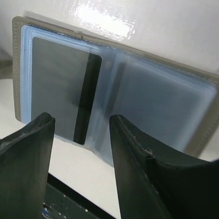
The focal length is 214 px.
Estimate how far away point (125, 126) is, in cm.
11.2
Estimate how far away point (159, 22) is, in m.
0.13
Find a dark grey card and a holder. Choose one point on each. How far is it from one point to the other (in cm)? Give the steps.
Dark grey card: pixel (58, 86), depth ≈ 16.7 cm
Holder: pixel (168, 97), depth ≈ 13.2 cm
Offset in the image plane ≈ 7.3 cm
Depth offset = 16.7 - 13.2 = 3.5 cm
Total distance = √(offset in the image plane² + depth offset²) = √(7.3² + 3.5²) = 8.1 cm
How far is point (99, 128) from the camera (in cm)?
16.7
